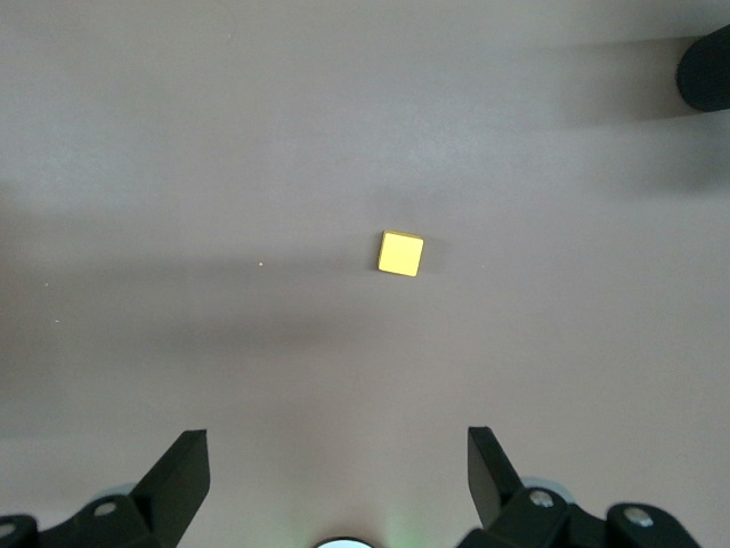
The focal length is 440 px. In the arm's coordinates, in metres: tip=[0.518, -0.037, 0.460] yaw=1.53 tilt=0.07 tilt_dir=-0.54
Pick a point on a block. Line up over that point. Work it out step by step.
Block: pixel (399, 255)
Going straight down, the gripper lands at: (366, 261)
Error right in the image ≈ 0.043 m
Error up in the image ≈ 0.015 m
Image right, in the arm's axes = (cos(yaw), sin(yaw)) = (cos(1.53), sin(1.53)) = (0.041, 0.999)
Image up, in the arm's axes = (-sin(yaw), cos(yaw)) = (-0.999, 0.041)
Move = error right × image right + error up × image up = 0.043 × (0.041, 0.999) + 0.015 × (-0.999, 0.041) = (-0.013, 0.044) m
Goal = tip + move = (0.518, -0.037) + (-0.013, 0.044) = (0.505, 0.007) m
Length of the move = √((-0.013)² + 0.044²) = 0.046 m
Already lined up (within 0.02 m)? 0.046 ≥ 0.02, so no
